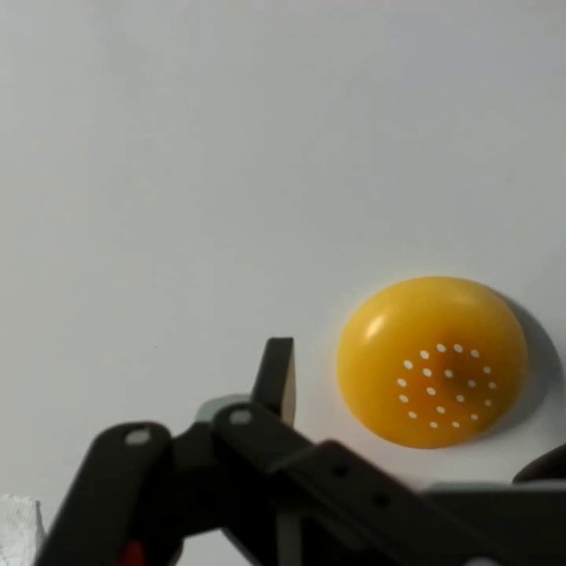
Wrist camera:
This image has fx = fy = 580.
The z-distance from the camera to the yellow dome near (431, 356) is 20.1 centimetres.
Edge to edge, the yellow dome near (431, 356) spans 6.9 centimetres.
